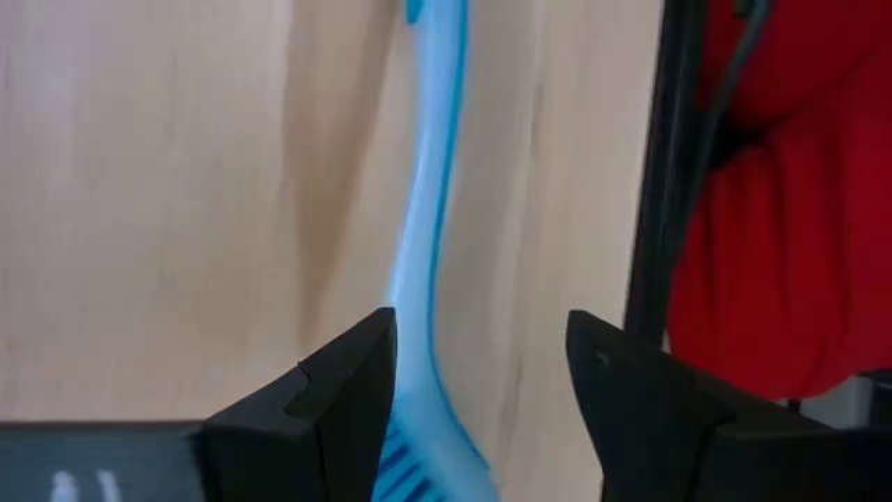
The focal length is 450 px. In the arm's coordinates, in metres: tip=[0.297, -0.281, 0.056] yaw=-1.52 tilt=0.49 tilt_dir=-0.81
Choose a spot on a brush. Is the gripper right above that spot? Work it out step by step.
Brush: at (425, 209)
Going straight down, the gripper lands at: (428, 307)
Gap right in the image ≈ -0.001 m
Gap up in the image ≈ 0.033 m
Image right, in the arm's axes = (cos(yaw), sin(yaw)) = (cos(-1.52), sin(-1.52)) = (0.051, -0.999)
Image up, in the arm's axes = (-sin(yaw), cos(yaw)) = (0.999, 0.051)
Move = gap right × image right + gap up × image up = -0.001 × (0.051, -0.999) + 0.033 × (0.999, 0.051) = (0.033, 0.003) m
Goal = tip + move = (0.297, -0.281) + (0.033, 0.003) = (0.330, -0.278) m
Distance to move = √(0.033² + 0.003²) = 0.033 m
Lined up (within 0.02 m)? 0.033 ≥ 0.02, so no
